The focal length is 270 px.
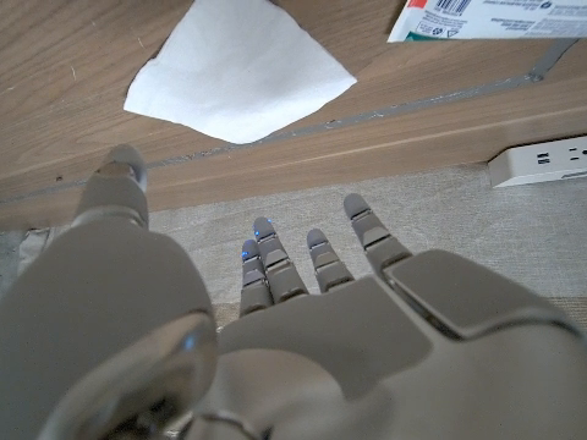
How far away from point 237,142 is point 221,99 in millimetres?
81

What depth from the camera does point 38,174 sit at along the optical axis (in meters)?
0.370

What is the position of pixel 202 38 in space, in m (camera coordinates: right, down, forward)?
(-0.061, -0.111, 0.176)

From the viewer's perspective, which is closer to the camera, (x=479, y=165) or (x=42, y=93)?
(x=42, y=93)

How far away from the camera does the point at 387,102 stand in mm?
291

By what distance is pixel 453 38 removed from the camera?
19.0cm

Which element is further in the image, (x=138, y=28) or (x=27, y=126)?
(x=27, y=126)

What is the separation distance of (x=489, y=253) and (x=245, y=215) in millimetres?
461

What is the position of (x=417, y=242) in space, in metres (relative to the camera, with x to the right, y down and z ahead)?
(0.223, 0.039, 0.534)

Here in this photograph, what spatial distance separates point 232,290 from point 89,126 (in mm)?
428

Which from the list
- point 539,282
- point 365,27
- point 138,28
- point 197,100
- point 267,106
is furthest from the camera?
point 539,282

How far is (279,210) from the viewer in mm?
608

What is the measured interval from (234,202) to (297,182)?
18.1cm

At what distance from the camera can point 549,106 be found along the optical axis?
34.6 cm

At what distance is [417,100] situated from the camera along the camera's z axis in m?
0.296

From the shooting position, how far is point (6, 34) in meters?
0.154

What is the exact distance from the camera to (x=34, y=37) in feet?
0.523

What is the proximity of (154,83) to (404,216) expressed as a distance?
1.547 feet

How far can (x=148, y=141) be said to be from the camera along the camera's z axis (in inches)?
12.17

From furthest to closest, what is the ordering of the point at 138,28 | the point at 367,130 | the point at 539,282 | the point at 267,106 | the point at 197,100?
the point at 539,282, the point at 367,130, the point at 267,106, the point at 197,100, the point at 138,28

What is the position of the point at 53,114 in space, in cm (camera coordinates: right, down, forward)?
(-23.3, -9.5, 23.7)

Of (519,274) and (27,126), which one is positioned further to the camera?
(519,274)

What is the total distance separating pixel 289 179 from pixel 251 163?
117 mm
